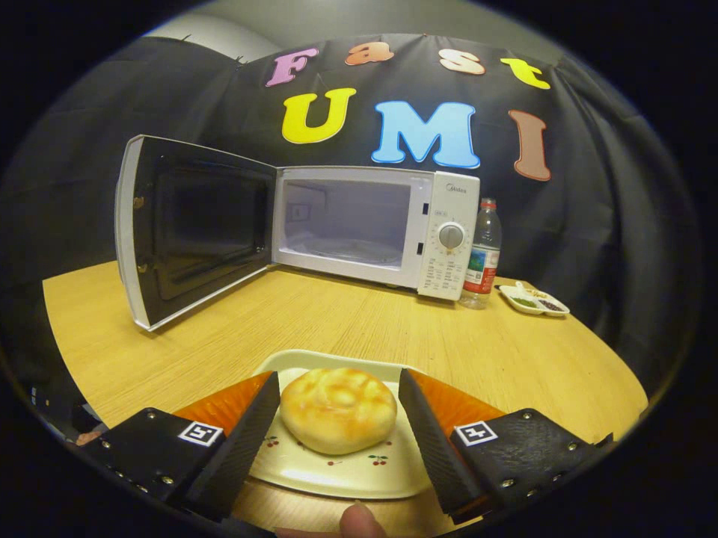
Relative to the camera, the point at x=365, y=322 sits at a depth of 0.326 meters.
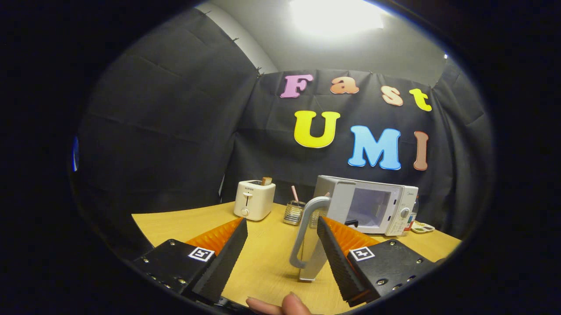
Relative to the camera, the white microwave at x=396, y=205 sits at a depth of 0.373 meters.
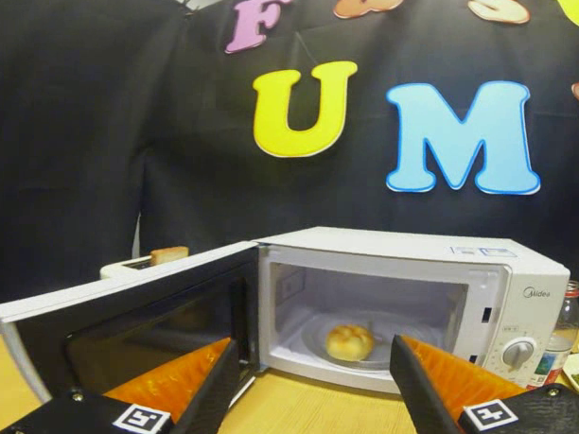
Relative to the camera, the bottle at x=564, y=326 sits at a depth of 0.227 meters.
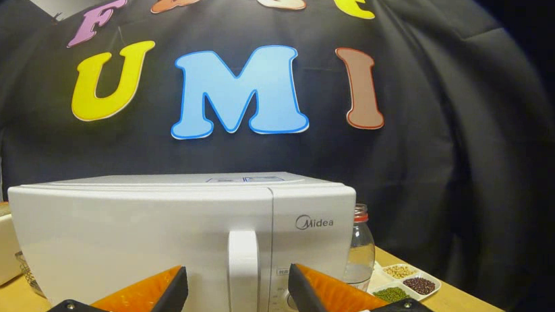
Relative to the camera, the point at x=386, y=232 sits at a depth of 0.583 meters.
